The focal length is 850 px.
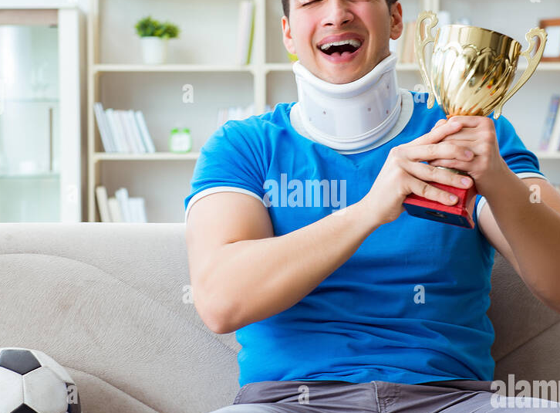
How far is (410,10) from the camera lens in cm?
443

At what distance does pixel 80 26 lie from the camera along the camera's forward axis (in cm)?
438

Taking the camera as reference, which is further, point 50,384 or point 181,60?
point 181,60

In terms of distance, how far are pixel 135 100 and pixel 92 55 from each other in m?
0.33

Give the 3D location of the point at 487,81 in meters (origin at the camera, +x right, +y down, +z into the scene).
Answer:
(0.27, -0.17, 1.12)

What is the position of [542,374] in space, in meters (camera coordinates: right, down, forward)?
(0.48, 0.31, 1.53)

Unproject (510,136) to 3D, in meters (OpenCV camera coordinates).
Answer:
(0.37, -0.11, 1.37)

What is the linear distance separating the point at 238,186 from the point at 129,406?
1.64 ft

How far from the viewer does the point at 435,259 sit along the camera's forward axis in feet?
4.28

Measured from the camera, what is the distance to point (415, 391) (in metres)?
1.21

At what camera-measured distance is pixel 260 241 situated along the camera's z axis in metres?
1.19

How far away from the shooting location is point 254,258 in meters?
1.16

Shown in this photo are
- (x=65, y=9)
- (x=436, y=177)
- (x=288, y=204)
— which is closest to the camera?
(x=436, y=177)

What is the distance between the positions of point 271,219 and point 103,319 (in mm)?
432

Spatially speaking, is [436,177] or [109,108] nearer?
[436,177]

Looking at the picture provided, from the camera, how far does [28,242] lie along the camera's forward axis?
161 cm

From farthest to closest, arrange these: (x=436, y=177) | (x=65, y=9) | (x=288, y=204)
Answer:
(x=65, y=9)
(x=288, y=204)
(x=436, y=177)

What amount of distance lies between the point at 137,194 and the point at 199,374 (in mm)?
3057

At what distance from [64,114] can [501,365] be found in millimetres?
3147

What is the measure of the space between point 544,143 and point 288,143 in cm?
320

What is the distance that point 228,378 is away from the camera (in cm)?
154

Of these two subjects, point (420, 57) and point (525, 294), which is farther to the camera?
point (525, 294)

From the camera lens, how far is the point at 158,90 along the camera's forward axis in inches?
178
